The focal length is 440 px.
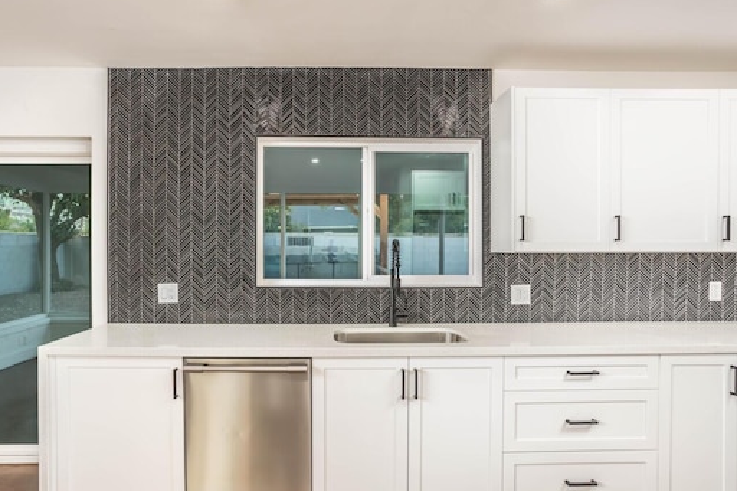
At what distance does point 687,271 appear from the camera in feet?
9.27

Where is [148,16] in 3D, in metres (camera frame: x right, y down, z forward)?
(-1.02, -1.06, 2.02)

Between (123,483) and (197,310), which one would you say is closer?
(123,483)

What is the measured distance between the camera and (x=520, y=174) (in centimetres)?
244

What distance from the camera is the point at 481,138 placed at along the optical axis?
276 centimetres

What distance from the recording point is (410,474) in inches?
80.0

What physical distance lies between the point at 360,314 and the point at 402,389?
28.2 inches

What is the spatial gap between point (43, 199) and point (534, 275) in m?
3.06

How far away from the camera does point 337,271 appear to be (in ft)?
8.92

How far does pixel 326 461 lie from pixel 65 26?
241 centimetres

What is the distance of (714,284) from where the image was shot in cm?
284

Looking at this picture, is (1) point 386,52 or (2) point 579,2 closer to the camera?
(2) point 579,2

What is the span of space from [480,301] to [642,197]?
1.01m

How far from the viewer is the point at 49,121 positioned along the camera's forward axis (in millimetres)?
2510

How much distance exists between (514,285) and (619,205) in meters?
0.70

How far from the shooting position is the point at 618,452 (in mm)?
2126

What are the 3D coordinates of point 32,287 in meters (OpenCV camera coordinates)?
(-2.09, 0.26, 2.61)

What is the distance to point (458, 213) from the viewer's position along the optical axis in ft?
9.14

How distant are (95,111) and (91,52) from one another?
34 centimetres

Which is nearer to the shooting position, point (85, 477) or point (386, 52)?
point (85, 477)

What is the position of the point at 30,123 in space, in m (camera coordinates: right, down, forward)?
(-1.99, -0.72, 2.50)
